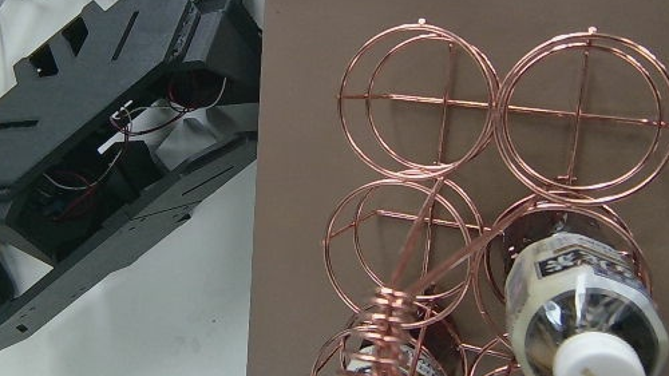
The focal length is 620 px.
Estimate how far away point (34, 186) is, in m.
0.52
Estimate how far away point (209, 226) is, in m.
0.64
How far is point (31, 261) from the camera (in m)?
0.73
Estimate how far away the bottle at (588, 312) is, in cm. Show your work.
Actual size ≈ 6.1 cm
Opposite edges: (513, 347), (645, 286)
Size in the image = √((645 - 513)² + (347 - 286)²) = 145 px
Depth = focal length · actual size / size in the image = 620 · 6.1 / 145 = 26.1 cm
